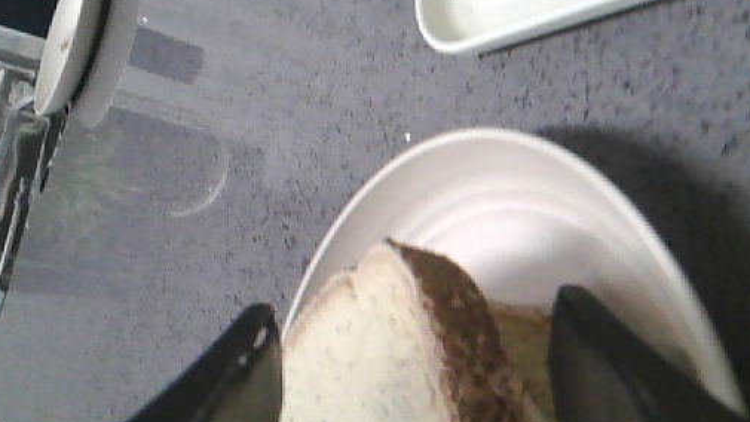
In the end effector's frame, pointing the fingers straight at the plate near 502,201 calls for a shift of 2.5 centimetres right and 2.2 centimetres down.
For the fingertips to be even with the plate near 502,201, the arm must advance 10.6 centimetres.
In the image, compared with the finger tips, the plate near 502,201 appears higher.
